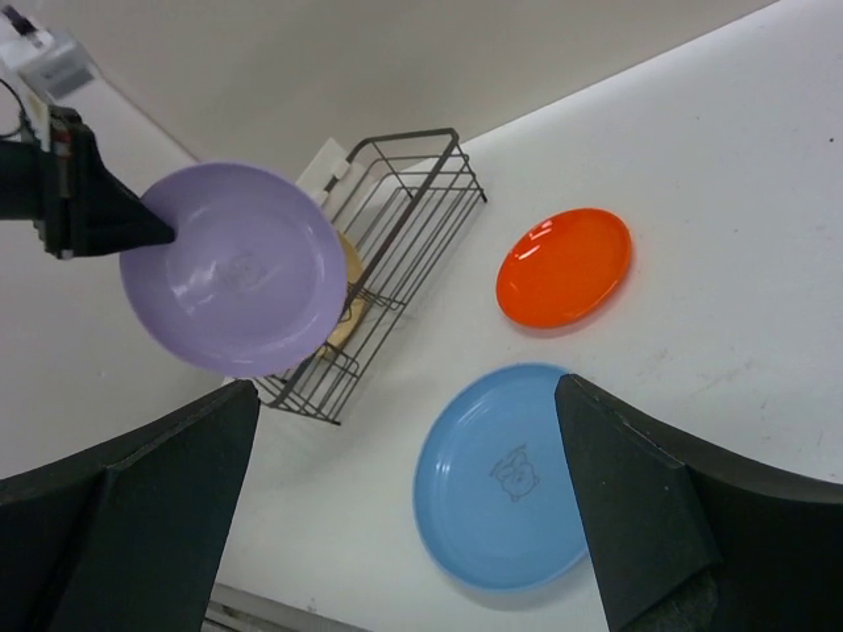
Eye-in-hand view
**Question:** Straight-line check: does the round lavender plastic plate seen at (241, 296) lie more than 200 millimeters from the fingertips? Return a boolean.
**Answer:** True

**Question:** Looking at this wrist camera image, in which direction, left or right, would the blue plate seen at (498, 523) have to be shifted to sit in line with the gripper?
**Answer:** Left.

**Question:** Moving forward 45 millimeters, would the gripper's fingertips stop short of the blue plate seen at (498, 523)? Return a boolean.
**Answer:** True

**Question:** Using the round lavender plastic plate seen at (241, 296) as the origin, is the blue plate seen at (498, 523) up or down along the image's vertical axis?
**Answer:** Down.

